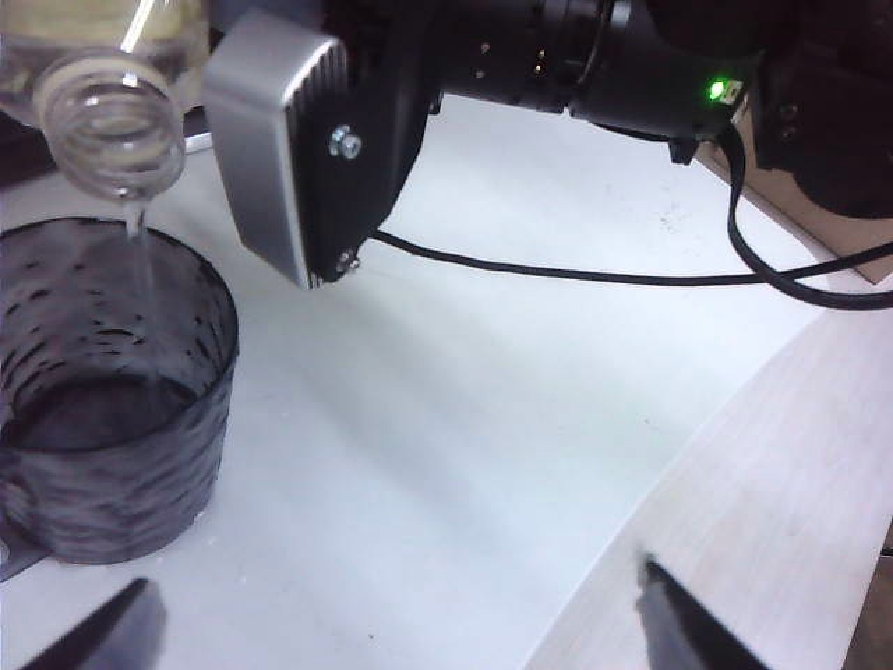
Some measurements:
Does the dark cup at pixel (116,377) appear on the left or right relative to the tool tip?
Left, I think.

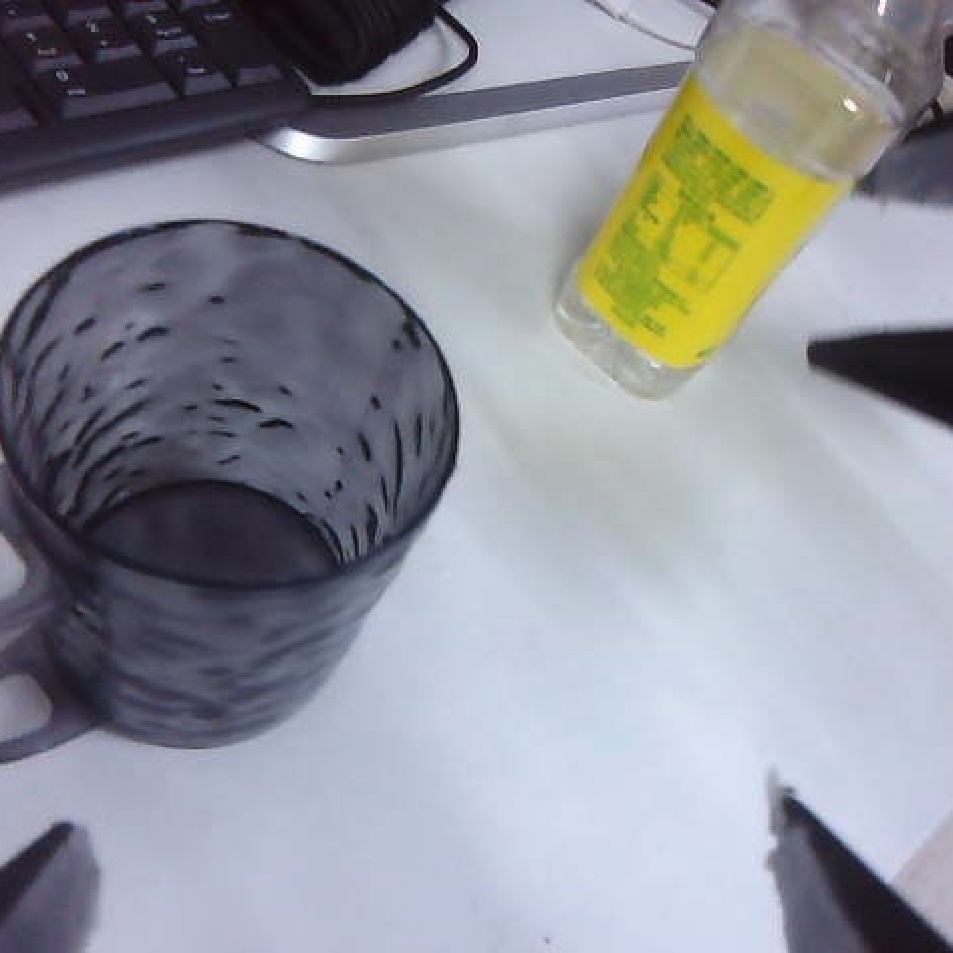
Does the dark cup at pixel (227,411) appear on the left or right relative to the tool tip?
Left, I think.

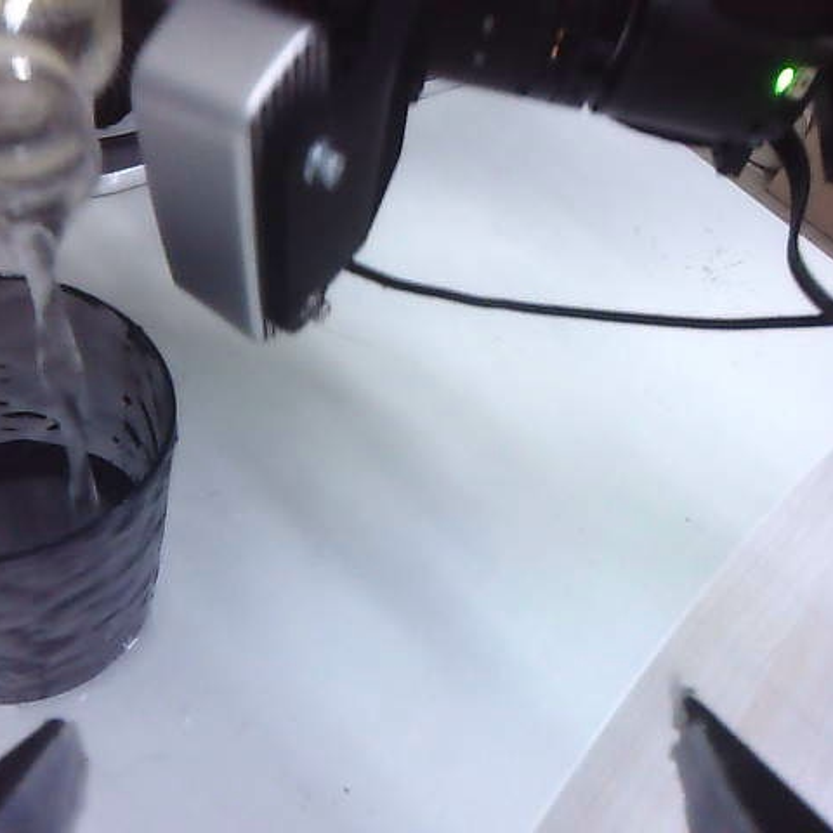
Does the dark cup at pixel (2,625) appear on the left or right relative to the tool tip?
Left, I think.

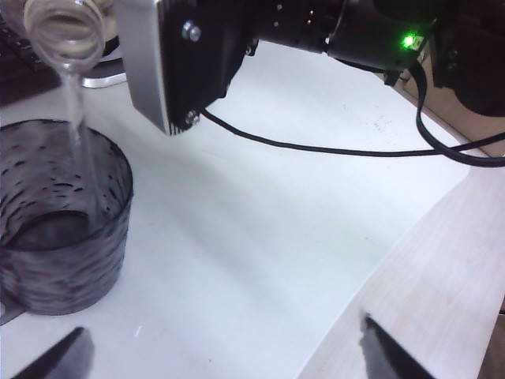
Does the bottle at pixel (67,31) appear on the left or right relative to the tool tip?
Left, I think.

